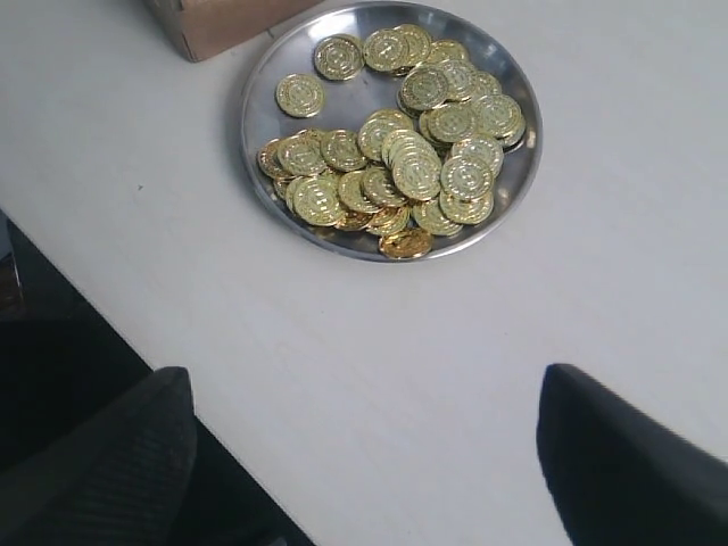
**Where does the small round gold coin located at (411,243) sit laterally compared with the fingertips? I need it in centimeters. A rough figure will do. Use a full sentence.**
The side offset from the fingertips to the small round gold coin located at (411,243) works out to 3 cm to the right.

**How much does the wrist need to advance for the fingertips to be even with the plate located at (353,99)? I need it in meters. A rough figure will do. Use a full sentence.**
The along-axis distance from the fingertips to the plate located at (353,99) works out to 0.32 m.

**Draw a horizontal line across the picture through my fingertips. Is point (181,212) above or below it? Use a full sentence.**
Point (181,212) appears above the fingertips in the picture.

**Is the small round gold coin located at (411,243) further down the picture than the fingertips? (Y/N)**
N.

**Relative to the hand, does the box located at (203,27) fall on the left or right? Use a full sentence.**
The lateral correction needed for the box located at (203,27) is to the left.

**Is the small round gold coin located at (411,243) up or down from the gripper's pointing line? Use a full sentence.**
In the end effector's frame, the vertical direction toward the small round gold coin located at (411,243) is down.

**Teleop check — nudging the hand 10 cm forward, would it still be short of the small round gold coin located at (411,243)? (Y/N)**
Y

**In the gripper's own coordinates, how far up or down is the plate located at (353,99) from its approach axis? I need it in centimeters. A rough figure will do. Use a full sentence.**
The gripper's vertical error to the plate located at (353,99), expressed in its own frame, is 3 cm up.

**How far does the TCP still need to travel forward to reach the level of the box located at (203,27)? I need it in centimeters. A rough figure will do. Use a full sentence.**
In the gripper's forward direction, the gap from the tips to the box located at (203,27) measures 32 cm.

